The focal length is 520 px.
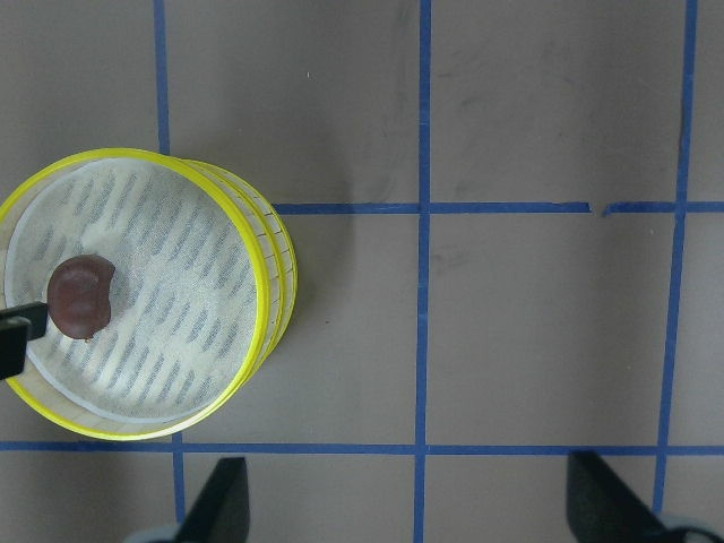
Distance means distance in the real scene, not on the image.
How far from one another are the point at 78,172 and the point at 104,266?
0.075m

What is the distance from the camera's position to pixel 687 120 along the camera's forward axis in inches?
18.54

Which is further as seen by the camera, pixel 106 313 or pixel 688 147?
pixel 688 147

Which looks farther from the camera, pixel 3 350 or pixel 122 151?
pixel 122 151

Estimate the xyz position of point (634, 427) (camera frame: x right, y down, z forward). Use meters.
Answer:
(0.259, 0.156, 0.510)

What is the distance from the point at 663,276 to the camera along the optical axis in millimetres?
490

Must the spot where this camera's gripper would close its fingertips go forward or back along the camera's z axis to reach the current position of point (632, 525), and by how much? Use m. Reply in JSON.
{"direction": "back", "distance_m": 0.050}

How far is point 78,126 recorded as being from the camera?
48.8cm

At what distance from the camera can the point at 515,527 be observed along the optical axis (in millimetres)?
527

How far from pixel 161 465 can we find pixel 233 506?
0.460 metres

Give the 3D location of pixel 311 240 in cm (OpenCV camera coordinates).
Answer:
(-5.4, -2.6, 49.5)

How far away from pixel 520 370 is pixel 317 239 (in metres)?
0.233

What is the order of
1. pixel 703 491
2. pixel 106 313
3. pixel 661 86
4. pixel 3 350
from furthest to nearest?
1. pixel 703 491
2. pixel 661 86
3. pixel 106 313
4. pixel 3 350

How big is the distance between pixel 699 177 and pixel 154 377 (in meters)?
0.511

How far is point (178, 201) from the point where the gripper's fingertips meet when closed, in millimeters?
315

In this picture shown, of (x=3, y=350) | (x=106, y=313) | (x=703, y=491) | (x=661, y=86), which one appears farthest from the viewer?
(x=703, y=491)

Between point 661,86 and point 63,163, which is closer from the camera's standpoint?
point 63,163

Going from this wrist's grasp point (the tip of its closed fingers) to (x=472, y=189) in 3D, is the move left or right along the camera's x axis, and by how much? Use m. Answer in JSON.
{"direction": "right", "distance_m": 0.085}

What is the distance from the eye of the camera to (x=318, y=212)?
491mm

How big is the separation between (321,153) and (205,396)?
0.237m

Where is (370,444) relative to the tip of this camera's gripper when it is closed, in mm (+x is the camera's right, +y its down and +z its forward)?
(-9, 115, 360)

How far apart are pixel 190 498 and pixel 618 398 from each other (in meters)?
0.439

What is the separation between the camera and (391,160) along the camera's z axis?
1.584 ft

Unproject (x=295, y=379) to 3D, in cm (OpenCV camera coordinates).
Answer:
(-7.2, 10.9, 51.3)

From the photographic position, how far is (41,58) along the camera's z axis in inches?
18.92

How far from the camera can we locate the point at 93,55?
1.571 feet

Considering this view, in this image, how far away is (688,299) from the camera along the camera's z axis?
49.3cm
